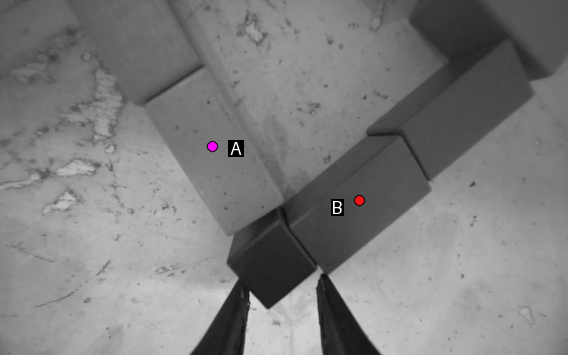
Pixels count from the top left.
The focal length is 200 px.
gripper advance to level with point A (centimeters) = 1.0
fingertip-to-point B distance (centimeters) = 5.3
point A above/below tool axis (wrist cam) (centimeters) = 6.2 up
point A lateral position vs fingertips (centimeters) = 2.7 left
